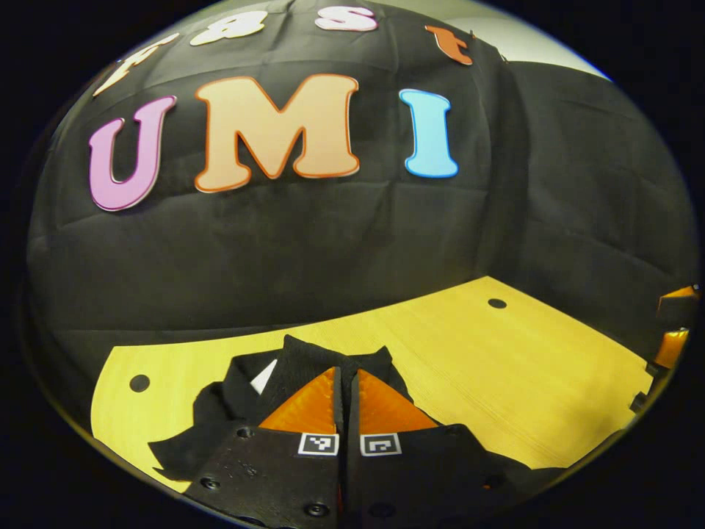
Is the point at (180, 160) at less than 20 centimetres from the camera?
no
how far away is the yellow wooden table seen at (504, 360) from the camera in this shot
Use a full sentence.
The image puts the yellow wooden table seen at (504, 360) at a depth of 29.3 centimetres.
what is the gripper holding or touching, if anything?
looks like some black fabric, at or just behind the fingertips
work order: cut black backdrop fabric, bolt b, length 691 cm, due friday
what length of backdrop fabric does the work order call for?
691 cm
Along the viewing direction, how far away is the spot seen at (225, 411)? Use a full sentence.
The spot seen at (225, 411) sits 20.2 centimetres from the camera.
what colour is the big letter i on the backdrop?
the letter i is light blue.
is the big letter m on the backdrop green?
no, it's orange
